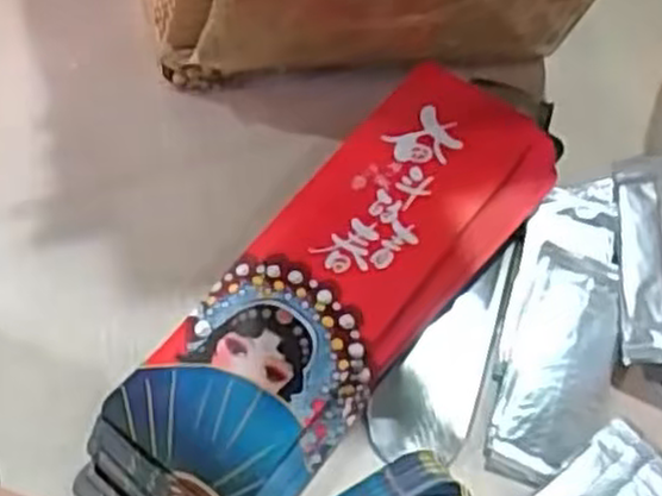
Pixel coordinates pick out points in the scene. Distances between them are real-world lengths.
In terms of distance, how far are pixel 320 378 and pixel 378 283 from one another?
0.059 metres

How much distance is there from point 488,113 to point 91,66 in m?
0.231

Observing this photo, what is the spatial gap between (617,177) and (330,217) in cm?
17.3

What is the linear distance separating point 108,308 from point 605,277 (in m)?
0.261

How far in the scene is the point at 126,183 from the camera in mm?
474

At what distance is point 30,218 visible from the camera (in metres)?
0.450

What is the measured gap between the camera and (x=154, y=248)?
45.9cm

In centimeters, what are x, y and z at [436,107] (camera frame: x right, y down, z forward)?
(5.8, -7.8, 49.8)

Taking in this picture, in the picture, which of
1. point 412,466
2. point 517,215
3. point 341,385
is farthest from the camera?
point 517,215

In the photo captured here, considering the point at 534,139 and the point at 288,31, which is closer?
the point at 288,31

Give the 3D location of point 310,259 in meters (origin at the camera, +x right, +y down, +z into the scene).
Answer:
(-0.011, 0.006, 0.443)

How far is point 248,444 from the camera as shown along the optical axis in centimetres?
39.8

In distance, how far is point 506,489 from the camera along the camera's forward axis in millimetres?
429

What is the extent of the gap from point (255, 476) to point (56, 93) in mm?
247

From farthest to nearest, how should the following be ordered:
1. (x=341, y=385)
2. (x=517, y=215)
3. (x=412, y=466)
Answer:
(x=517, y=215), (x=341, y=385), (x=412, y=466)

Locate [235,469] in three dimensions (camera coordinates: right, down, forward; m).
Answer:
(-0.043, 0.098, 0.391)

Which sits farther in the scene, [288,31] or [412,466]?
[288,31]

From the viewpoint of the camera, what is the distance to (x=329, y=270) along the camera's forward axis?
0.442 m

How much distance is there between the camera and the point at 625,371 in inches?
18.40

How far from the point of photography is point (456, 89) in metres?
0.511

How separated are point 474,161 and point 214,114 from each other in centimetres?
14.7

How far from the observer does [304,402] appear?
0.410 meters

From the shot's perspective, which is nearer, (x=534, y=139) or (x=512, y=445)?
(x=512, y=445)
